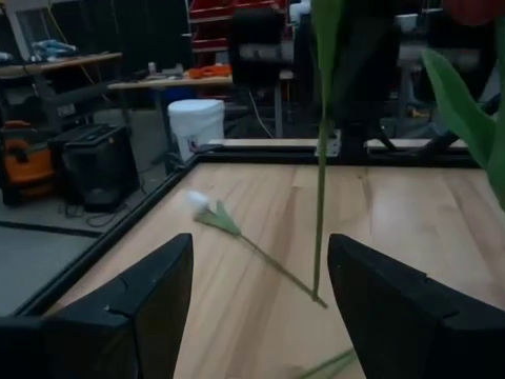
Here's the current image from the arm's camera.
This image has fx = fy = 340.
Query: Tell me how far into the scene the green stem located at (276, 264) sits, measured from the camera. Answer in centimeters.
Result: 47.3cm
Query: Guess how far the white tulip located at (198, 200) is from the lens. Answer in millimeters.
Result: 617mm
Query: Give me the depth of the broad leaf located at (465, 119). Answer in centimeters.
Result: 17.3cm
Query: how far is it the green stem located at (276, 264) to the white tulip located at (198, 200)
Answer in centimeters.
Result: 20.9cm
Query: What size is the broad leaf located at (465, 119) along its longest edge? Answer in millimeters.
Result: 59mm
